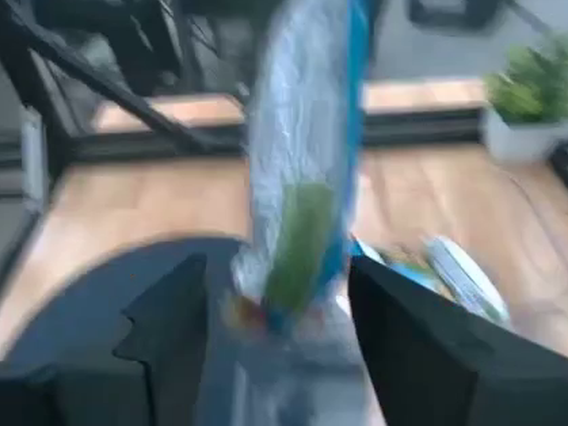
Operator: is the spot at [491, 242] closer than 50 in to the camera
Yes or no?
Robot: yes
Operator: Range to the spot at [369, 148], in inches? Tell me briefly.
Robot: About 27.2 in.
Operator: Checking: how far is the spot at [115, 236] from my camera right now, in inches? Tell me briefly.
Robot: Approximately 22.8 in.
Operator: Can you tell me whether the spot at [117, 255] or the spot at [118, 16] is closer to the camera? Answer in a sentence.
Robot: The spot at [117, 255] is the nearer one.
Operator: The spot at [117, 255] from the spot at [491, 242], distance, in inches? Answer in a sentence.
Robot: The distance is about 18.1 in.
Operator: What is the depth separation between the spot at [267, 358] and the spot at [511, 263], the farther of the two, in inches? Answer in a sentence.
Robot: The spot at [511, 263] is 3.2 in farther back.
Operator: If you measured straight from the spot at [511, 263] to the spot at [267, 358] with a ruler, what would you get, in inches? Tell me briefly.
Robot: 11.6 in or so.
